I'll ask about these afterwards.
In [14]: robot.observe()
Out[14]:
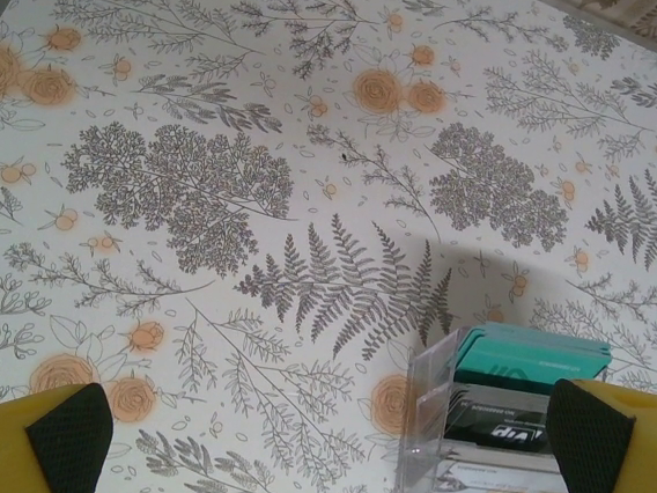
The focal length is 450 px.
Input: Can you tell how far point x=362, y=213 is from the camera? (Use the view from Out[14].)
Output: 33.8 centimeters.
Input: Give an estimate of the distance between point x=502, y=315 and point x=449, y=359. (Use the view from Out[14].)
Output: 9.5 centimeters.
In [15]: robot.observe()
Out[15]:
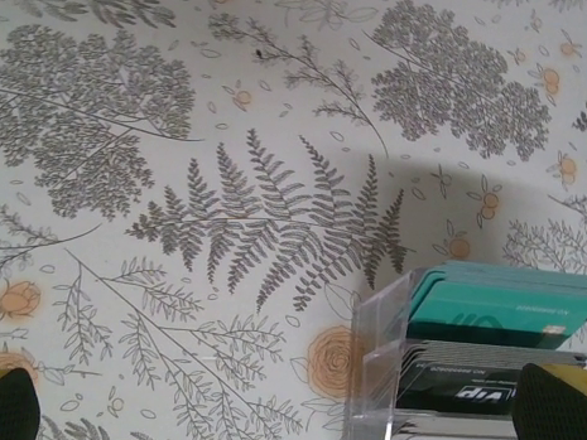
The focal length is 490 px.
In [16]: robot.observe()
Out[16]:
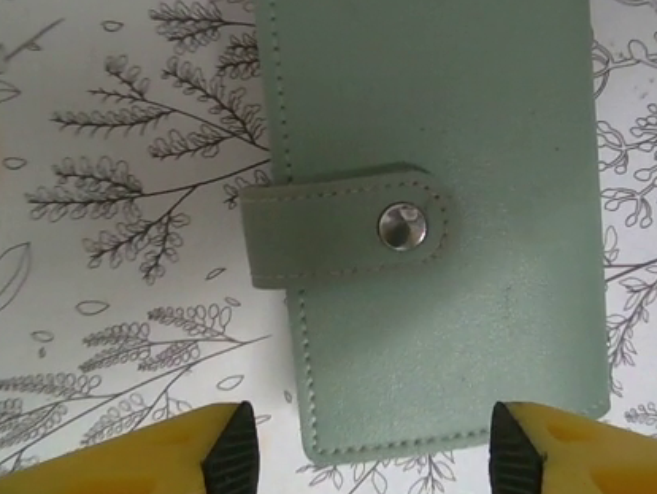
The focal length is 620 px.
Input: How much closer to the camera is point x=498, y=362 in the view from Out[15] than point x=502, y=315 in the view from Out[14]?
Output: 11.0 centimeters.
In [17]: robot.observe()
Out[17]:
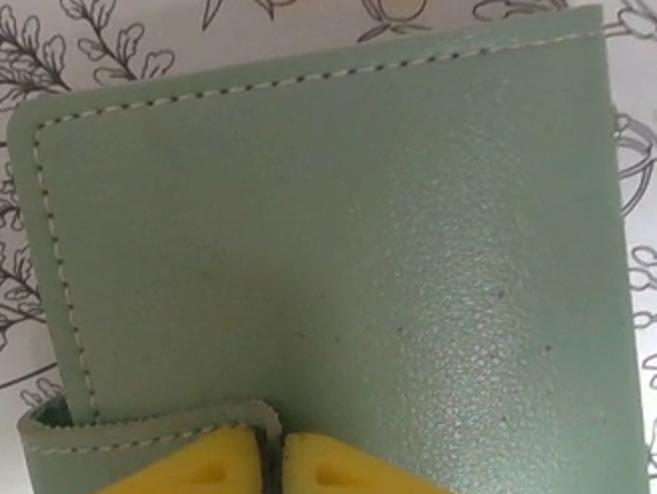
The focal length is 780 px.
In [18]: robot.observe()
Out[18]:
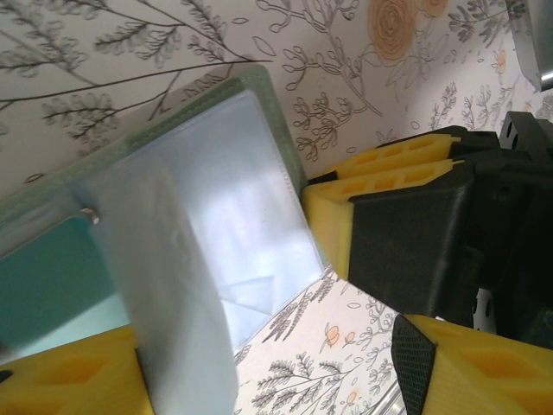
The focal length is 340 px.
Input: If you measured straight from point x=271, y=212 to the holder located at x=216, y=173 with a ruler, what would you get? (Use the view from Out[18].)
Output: 2.8 centimeters.
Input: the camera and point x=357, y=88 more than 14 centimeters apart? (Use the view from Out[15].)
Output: Yes.
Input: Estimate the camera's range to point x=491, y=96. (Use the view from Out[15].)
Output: 31.9 centimeters.
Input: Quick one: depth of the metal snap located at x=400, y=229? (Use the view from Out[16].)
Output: 12.7 centimeters.
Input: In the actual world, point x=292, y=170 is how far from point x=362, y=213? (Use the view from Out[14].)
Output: 6.1 centimeters.
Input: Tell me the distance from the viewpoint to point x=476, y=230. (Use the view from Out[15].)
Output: 30.7 centimeters.
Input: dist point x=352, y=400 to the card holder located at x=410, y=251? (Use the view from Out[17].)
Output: 2.1 centimeters.
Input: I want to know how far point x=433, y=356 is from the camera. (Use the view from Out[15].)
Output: 22.8 centimeters.
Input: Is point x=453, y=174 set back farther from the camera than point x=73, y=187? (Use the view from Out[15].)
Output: Yes.
